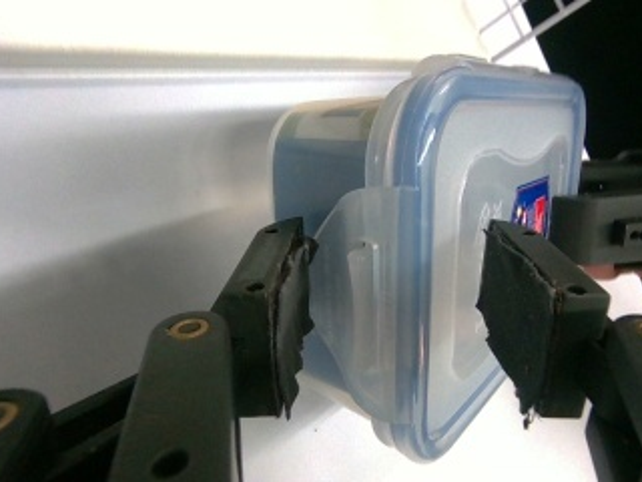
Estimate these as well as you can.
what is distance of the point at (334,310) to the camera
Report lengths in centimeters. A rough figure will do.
10 centimeters
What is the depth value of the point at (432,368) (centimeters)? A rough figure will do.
10 centimeters
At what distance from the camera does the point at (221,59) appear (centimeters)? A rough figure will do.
15 centimeters
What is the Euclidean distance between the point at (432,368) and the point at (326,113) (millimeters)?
67 millimeters
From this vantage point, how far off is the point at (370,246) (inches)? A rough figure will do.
4 inches
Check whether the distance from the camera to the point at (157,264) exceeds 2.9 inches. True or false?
True
